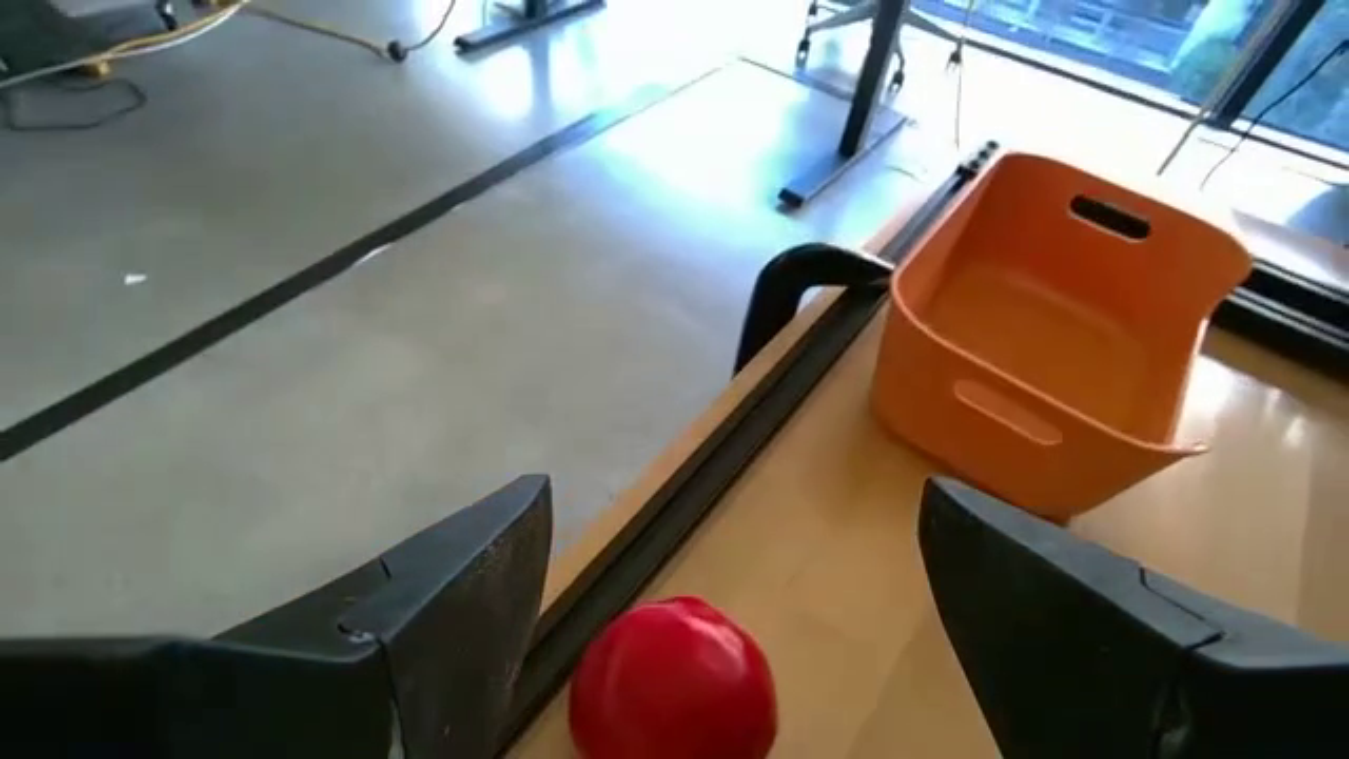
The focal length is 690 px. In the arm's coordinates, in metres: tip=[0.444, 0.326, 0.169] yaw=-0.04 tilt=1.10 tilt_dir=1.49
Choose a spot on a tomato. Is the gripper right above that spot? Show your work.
Tomato: pixel (671, 682)
Going straight down, the gripper lands at: (682, 742)
Gap right in the image ≈ -0.004 m
Gap up in the image ≈ 0.016 m
Image right, in the arm's axes = (cos(yaw), sin(yaw)) = (cos(-0.04), sin(-0.04)) = (0.999, -0.040)
Image up, in the arm's axes = (-sin(yaw), cos(yaw)) = (0.040, 0.999)
Move = gap right × image right + gap up × image up = -0.004 × (0.999, -0.040) + 0.016 × (0.040, 0.999) = (-0.003, 0.016) m
Goal = tip + move = (0.444, 0.326) + (-0.003, 0.016) = (0.441, 0.342) m
Distance to move = √((-0.003)² + 0.016²) = 0.016 m
Lined up (within 0.02 m)? 0.016 < 0.02, so yes
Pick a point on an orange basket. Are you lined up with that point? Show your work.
Orange basket: pixel (1061, 285)
Going straight down, the gripper lands at: (682, 742)
Gap right in the image ≈ 0.243 m
Gap up in the image ≈ 0.278 m
Image right, in the arm's axes = (cos(yaw), sin(yaw)) = (cos(-0.04), sin(-0.04)) = (0.999, -0.040)
Image up, in the arm's axes = (-sin(yaw), cos(yaw)) = (0.040, 0.999)
Move = gap right × image right + gap up × image up = 0.243 × (0.999, -0.040) + 0.278 × (0.040, 0.999) = (0.254, 0.268) m
Goal = tip + move = (0.444, 0.326) + (0.254, 0.268) = (0.698, 0.594) m
Distance to move = √(0.254² + 0.268²) = 0.369 m
Lined up (within 0.02 m)? 0.369 ≥ 0.02, so no
